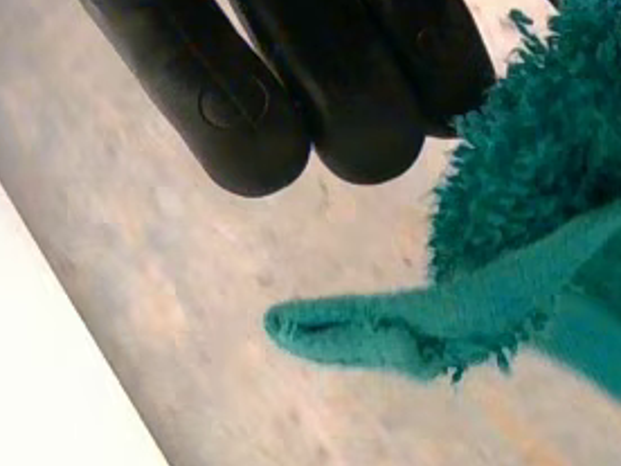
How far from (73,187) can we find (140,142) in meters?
0.077

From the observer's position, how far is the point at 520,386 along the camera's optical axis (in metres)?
0.591

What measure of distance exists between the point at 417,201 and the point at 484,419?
0.171 metres

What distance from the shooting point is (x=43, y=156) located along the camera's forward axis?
860 millimetres

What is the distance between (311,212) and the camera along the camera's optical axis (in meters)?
0.711

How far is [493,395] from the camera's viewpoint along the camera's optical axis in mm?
600

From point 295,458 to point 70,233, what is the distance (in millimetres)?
303

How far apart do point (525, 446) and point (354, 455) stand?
127mm

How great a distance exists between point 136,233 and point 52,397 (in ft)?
0.543

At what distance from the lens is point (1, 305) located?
0.719m

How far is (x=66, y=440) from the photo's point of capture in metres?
0.654

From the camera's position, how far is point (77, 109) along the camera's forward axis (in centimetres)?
85.3

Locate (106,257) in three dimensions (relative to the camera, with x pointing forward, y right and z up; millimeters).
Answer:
(799, -170, -20)

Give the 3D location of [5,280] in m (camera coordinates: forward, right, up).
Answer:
(0.746, -0.235, -0.036)

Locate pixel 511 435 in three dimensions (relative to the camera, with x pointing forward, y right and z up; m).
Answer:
(0.586, 0.136, -0.136)

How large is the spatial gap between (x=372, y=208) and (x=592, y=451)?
0.246 m

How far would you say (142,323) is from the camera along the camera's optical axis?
2.509ft

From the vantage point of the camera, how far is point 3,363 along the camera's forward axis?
671 mm
